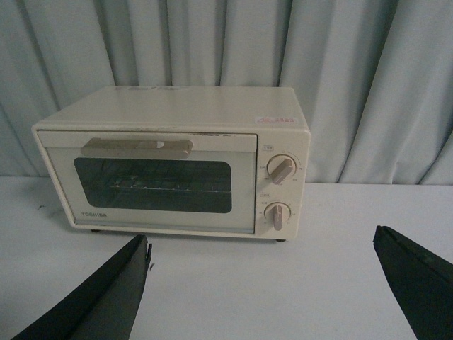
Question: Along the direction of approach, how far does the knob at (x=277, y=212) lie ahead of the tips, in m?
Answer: 0.230 m.

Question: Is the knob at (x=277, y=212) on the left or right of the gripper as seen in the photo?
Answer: Right.

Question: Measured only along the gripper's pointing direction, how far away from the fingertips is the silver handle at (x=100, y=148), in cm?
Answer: 23.7 cm.

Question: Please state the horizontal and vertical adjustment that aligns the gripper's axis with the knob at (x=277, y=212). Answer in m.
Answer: 0.060 m right, 0.169 m down.

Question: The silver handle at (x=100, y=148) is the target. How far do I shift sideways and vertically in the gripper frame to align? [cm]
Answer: 16.4 cm left, 7.6 cm down.

